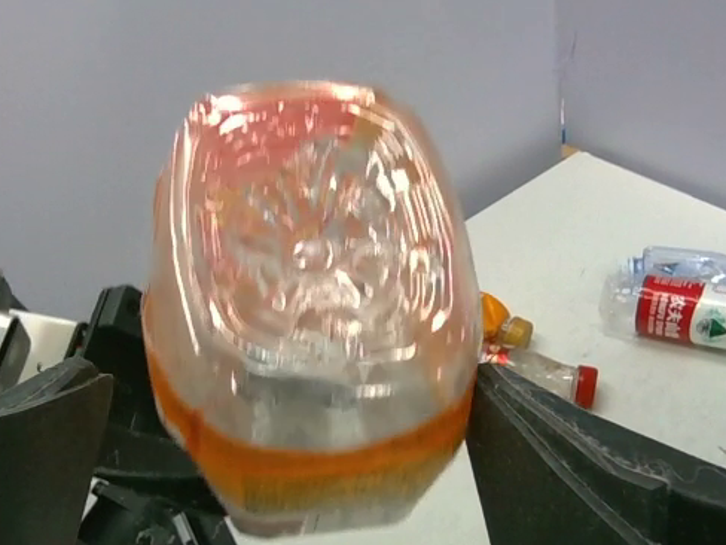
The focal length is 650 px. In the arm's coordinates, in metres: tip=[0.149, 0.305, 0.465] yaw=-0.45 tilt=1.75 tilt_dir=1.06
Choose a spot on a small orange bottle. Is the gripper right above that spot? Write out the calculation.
Small orange bottle: at (310, 313)
Going straight down, the gripper lands at: (281, 373)
Offset right in the picture: about 0.015 m
Offset up in the picture: about -0.014 m, ignoring height (the point only appears above the landing spot because of the viewpoint)
Picture right, in the arm's axes = (cos(yaw), sin(yaw)) = (cos(-0.45), sin(-0.45)) = (0.900, -0.435)
Picture up, in the arm's axes = (-sin(yaw), cos(yaw)) = (0.435, 0.900)
Move = offset right * picture right + offset up * picture up = 0.015 * (0.900, -0.435) + (-0.014) * (0.435, 0.900) = (0.007, -0.019) m
Goal = tip + move = (0.149, 0.305) + (0.007, -0.019) = (0.156, 0.286) m
Length of the move = sqrt(0.007^2 + (-0.019)^2) = 0.02025 m
Lined up (within 0.02 m)? 0.02025 >= 0.02, so no
